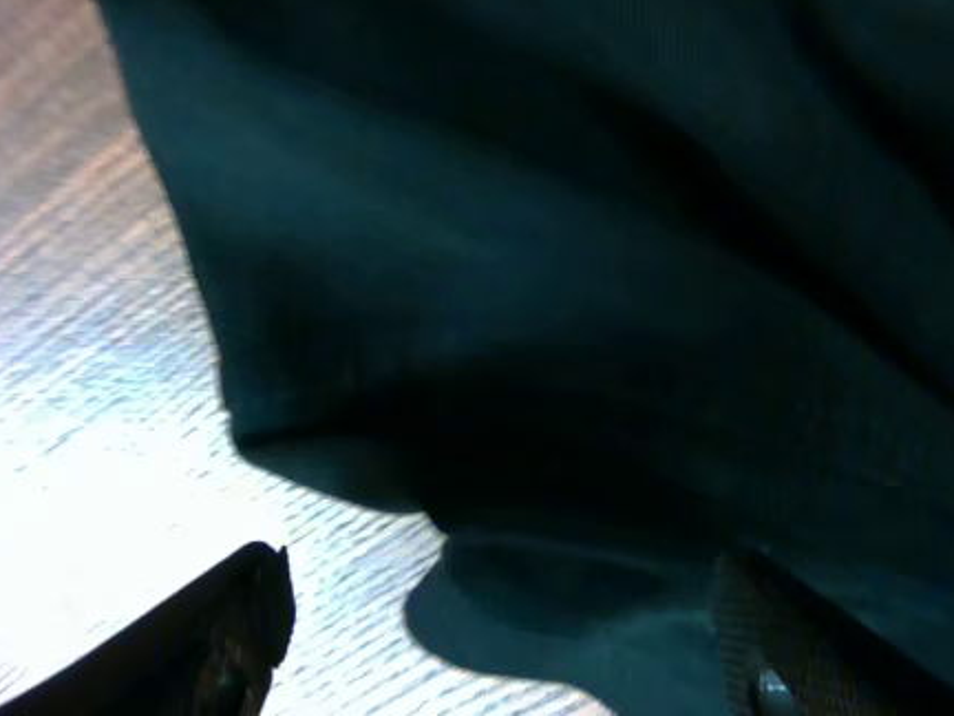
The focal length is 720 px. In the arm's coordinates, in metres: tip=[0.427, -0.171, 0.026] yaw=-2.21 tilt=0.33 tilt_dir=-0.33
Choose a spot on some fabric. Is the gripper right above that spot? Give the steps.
Fabric: at (696, 211)
Going straight down, the gripper lands at: (521, 490)
Gap right in the picture: about 0.029 m
Gap up in the picture: about 0.049 m
Picture right, in the arm's axes = (cos(yaw), sin(yaw)) = (cos(-2.21), sin(-2.21)) = (-0.597, -0.803)
Picture up, in the arm's axes = (-sin(yaw), cos(yaw)) = (0.803, -0.597)
Move = gap right * picture right + gap up * picture up = 0.029 * (-0.597, -0.803) + 0.049 * (0.803, -0.597) = (0.022, -0.053) m
Target = tip + move = (0.427, -0.171) + (0.022, -0.053) = (0.449, -0.224) m
Length of the move = sqrt(0.022^2 + (-0.053)^2) = 0.057 m
Lined up (within 0.02 m)? 0.057 >= 0.02, so no
